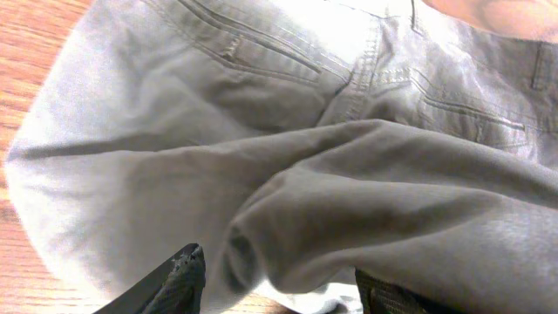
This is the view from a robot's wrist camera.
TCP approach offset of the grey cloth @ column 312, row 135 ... 114 millimeters
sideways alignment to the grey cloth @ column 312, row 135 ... right: 22 millimeters
